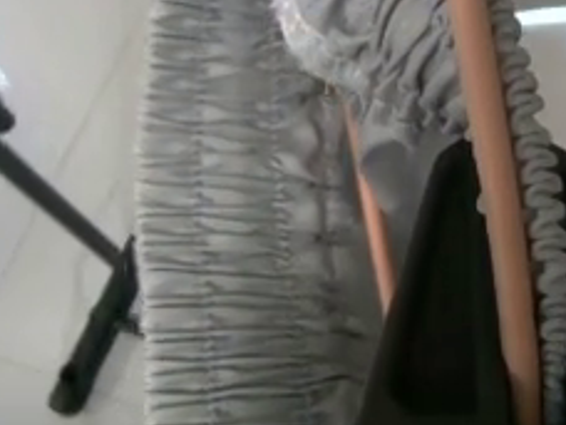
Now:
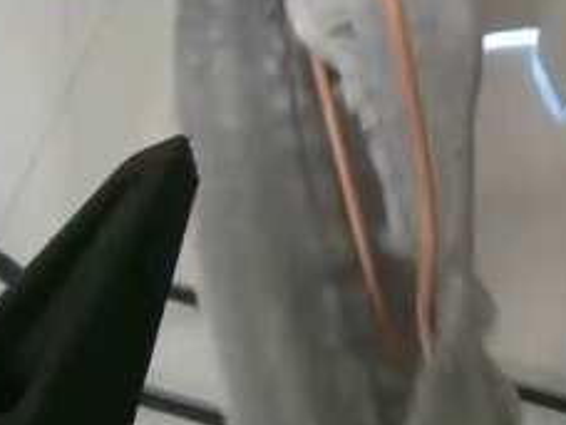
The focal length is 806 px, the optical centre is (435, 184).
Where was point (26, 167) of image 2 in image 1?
[81, 121]
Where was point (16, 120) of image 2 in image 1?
[74, 76]
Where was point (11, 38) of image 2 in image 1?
out of view
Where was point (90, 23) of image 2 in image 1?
out of view
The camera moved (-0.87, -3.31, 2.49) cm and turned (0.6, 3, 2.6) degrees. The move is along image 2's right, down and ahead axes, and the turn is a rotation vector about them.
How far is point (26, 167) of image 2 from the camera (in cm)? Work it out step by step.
Match in image 1: (81, 121)
Lens distortion: small
Corrected for the turn = (81, 121) rotated by (-0.6, -3, -2.6) degrees = (27, 145)
Parallax in y = 145 − 167 = -22 px
Pixels from centre = 145 − 184 = -39 px
Depth = (focal length × move down − pixels from centre × move ahead) ÷ parallax = (806 × (-3.31) − (-39) × 2.49) ÷ (-22) = (-2667.86 − (-97.11)) ÷ (-22) = -2570.75 ÷ (-22) = 116.9 cm
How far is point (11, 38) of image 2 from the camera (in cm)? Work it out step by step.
Match in image 1: out of view, so can't triangulate
Depth ≈ 121.1 cm
